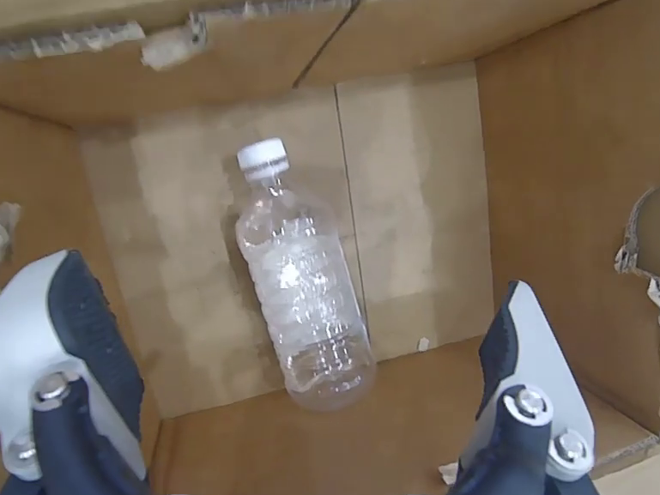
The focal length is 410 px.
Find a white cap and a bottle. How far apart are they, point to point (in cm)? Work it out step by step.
White cap: at (268, 155), depth: about 25.7 cm
Bottle: at (287, 233), depth: about 27.3 cm
Difference across the image: about 4.9 cm
Depth difference = 27.3 - 25.7 = 1.6 cm
Distance = sqrt(difference across the image^2 + depth difference^2) = sqrt(4.9^2 + 1.6^2) = 5.2 cm
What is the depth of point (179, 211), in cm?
29.0
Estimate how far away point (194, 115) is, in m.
0.279
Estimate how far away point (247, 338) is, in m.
0.316
